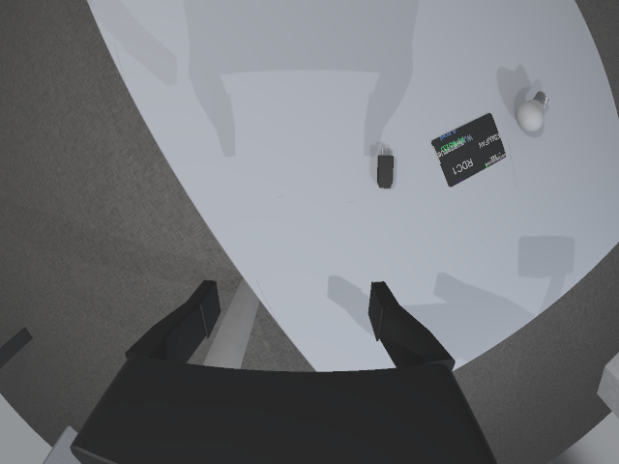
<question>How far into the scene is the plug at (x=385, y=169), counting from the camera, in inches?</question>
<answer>About 10.5 in</answer>
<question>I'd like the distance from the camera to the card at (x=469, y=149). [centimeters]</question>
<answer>About 26.6 cm</answer>
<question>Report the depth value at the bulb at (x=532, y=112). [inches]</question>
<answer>About 8.7 in</answer>
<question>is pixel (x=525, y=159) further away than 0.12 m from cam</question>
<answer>Yep</answer>
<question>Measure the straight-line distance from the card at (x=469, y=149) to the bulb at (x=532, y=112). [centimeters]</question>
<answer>About 8.7 cm</answer>
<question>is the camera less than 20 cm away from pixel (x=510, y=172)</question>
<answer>Nope</answer>
